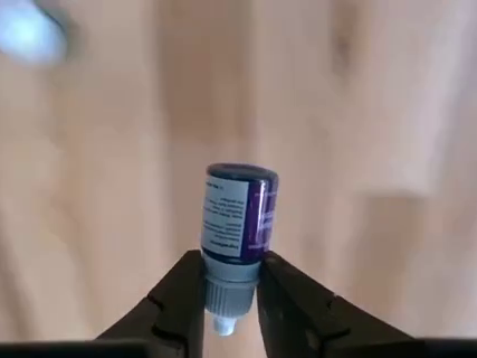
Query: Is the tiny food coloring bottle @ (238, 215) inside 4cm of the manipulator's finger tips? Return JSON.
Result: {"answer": true}
